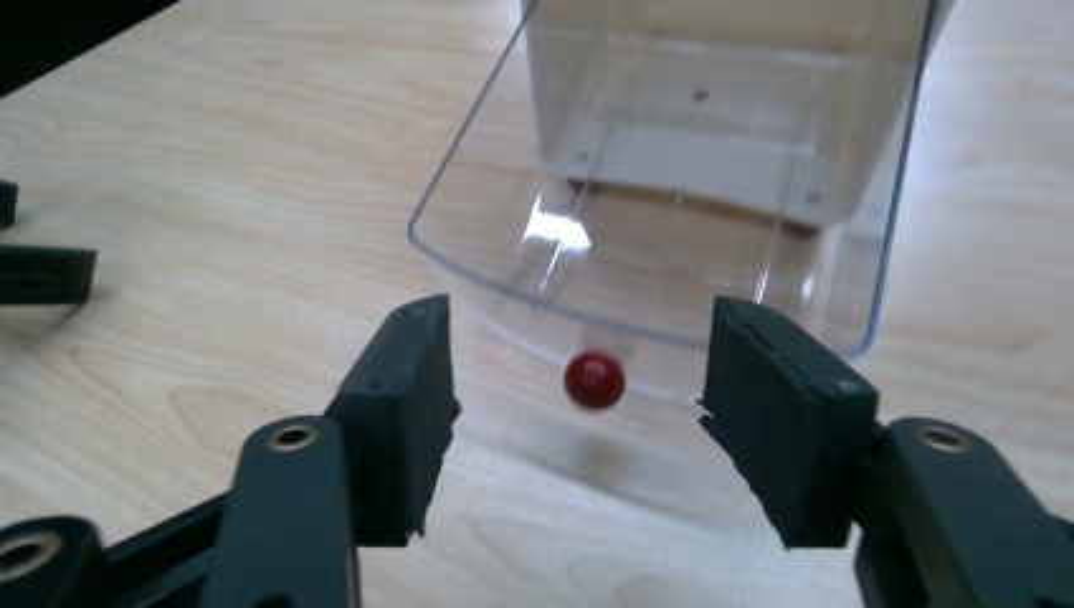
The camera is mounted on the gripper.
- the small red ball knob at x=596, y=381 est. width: 16 mm
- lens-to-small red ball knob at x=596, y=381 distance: 144 mm
